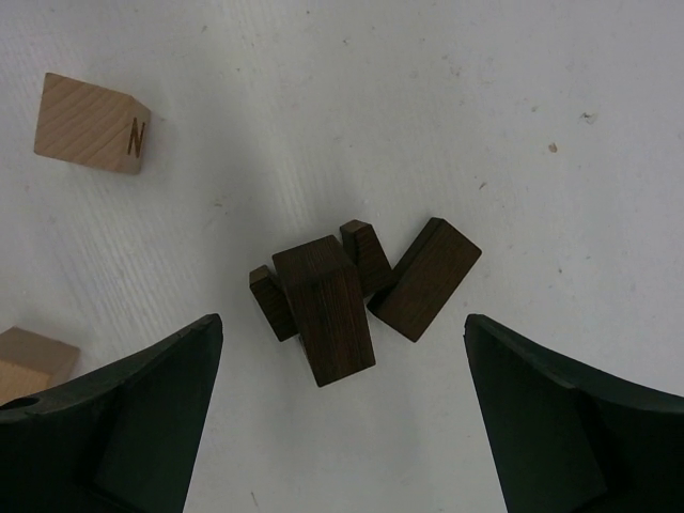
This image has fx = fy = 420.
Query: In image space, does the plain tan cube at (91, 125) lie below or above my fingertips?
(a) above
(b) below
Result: (a) above
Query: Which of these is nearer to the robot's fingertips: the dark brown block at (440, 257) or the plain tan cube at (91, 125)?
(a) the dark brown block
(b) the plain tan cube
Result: (a) the dark brown block
